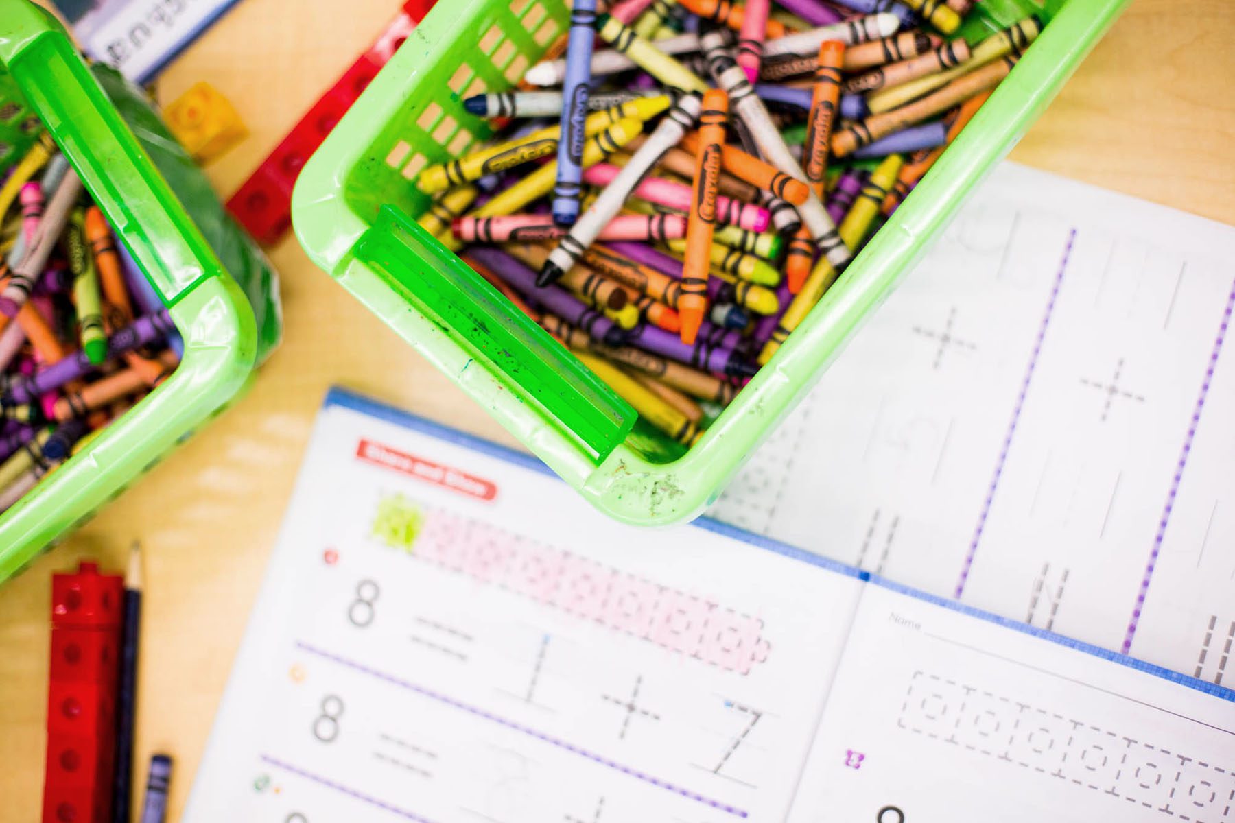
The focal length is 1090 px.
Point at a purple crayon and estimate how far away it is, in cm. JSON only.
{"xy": [546, 294], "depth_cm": 35.8}
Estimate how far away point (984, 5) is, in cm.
35.0
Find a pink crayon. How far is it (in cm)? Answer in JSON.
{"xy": [557, 232], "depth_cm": 35.1}
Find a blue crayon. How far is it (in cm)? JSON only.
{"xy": [907, 140], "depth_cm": 34.8}
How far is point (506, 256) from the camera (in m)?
0.363
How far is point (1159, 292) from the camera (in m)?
0.365
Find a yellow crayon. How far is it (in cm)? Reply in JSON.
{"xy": [530, 146], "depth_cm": 35.3}
